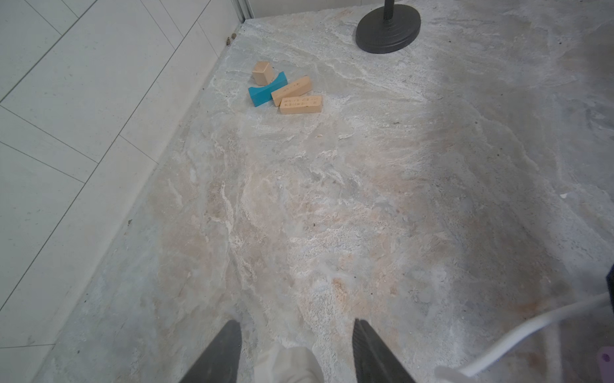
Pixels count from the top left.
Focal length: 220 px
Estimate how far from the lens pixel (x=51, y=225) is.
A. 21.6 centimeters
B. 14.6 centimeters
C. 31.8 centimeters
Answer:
C
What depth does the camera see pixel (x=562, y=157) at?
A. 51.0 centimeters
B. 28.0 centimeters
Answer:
B
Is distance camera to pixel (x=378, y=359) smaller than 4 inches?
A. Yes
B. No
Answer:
A
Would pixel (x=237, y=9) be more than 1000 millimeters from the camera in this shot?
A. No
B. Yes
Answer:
A
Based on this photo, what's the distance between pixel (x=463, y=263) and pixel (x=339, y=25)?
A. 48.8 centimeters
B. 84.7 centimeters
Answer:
A
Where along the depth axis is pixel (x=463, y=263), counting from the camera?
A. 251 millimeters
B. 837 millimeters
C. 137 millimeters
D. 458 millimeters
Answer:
A
